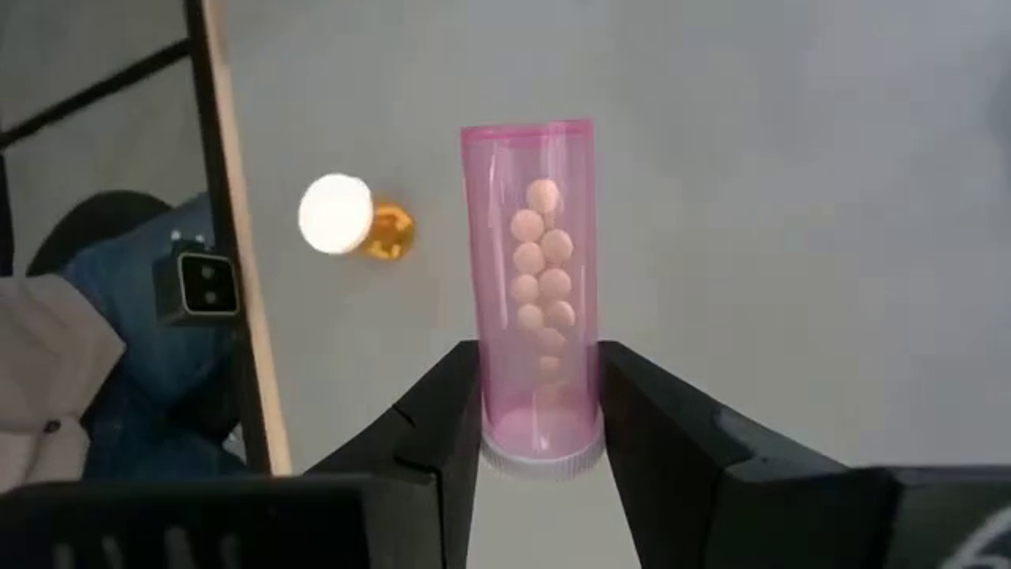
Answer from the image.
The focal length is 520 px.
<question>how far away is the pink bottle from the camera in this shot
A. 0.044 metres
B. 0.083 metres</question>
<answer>B.</answer>
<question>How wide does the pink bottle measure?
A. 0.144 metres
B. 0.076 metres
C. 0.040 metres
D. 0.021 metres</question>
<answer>D.</answer>
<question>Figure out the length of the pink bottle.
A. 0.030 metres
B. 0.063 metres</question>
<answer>B.</answer>
